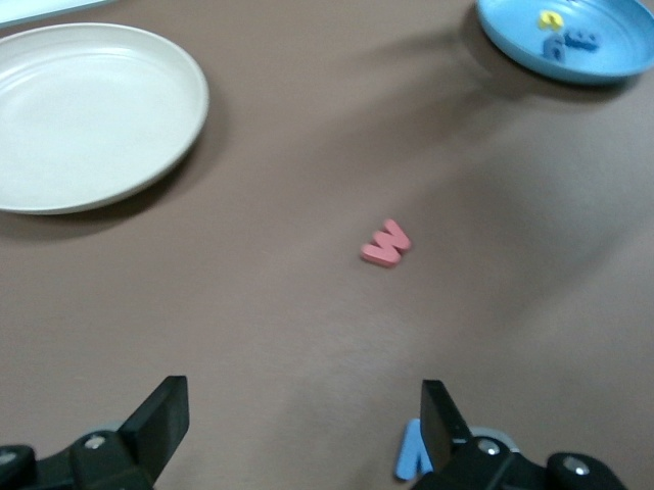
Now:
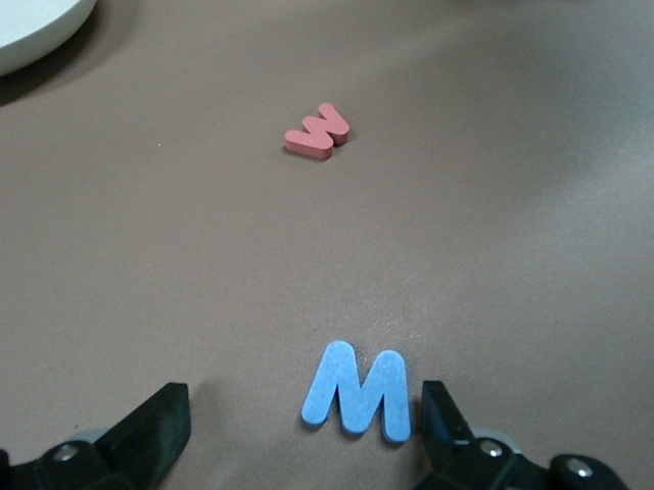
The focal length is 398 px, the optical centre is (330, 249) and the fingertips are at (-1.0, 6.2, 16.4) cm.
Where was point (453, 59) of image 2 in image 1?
[481, 178]
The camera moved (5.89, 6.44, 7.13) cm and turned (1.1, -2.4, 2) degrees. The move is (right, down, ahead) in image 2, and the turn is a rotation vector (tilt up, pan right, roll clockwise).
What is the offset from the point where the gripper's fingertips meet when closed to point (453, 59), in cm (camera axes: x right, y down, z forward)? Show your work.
In image 1: (481, 178)
Lens distortion: small
Corrected for the turn = (481, 178) rotated by (-1.1, 2.4, -2) degrees = (497, 179)
Parallax in y = 179 − 59 = 120 px
Pixels from centre = 179 − 249 = -70 px
Depth = (focal length × move down − pixels from centre × move ahead) / parallax = (398 × 6.44 − (-70) × 7.13) / 120 = (2563.12 − (-499.1)) / 120 = 3062.22 / 120 = 25.5 cm
Right of the camera ≈ 8.0 cm
Down from the camera ≈ -12.3 cm
From the fingertips = (right, down, depth) − fingertips = (8.0, -12.3, 25.5) − (-1.0, 6.2, 16.4) = (9.0, -18.5, 9.1) cm
Is that point where the fingertips would close? no
